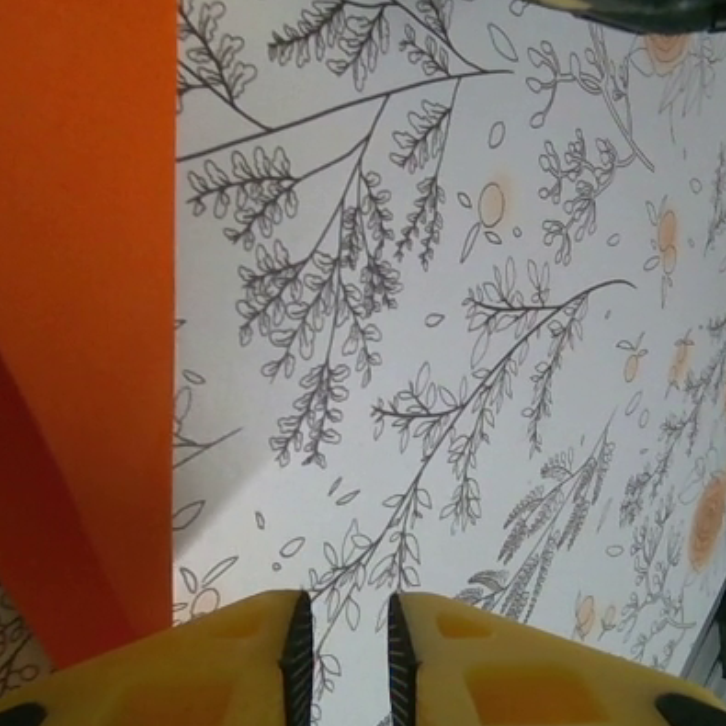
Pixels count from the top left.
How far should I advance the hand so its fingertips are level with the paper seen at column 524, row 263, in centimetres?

8.3 cm

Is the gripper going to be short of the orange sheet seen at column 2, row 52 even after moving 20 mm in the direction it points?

no

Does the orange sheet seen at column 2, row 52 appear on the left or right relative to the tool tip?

left

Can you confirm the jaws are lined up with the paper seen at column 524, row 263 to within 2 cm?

no

